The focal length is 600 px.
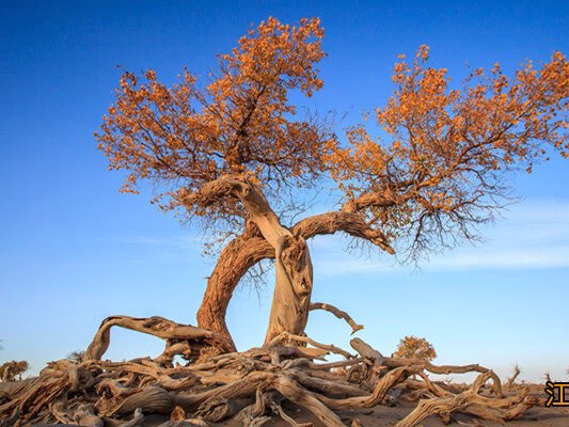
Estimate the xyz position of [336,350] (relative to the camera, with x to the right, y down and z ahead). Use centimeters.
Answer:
(81, 211, 915)

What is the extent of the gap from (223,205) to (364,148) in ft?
13.9

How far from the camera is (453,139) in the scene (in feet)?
49.2

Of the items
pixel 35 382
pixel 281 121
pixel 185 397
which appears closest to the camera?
pixel 185 397

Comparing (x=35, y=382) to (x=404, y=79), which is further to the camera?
(x=404, y=79)

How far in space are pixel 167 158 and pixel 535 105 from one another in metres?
9.80

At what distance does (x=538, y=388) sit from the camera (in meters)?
14.1

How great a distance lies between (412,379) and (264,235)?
20.2 ft

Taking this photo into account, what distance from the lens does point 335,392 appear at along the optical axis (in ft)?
24.9

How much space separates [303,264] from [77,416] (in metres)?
7.04

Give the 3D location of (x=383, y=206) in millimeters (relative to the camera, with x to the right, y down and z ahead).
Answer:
(2687, -189, 16027)

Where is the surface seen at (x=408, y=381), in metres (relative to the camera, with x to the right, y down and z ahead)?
(1.88, 2.55, 8.97)

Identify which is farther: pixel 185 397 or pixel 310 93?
pixel 310 93

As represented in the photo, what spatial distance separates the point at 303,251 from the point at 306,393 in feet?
21.8

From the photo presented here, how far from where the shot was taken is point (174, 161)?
16.6 meters

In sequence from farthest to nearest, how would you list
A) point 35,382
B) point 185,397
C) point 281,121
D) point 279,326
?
1. point 281,121
2. point 279,326
3. point 35,382
4. point 185,397

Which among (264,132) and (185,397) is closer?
(185,397)

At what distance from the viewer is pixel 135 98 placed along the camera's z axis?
16138mm

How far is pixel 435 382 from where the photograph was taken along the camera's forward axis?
887 cm

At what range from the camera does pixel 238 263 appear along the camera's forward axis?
1541 cm

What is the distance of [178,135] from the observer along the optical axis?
637 inches

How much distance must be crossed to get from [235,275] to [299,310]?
257 cm

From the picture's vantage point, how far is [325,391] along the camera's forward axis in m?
7.63
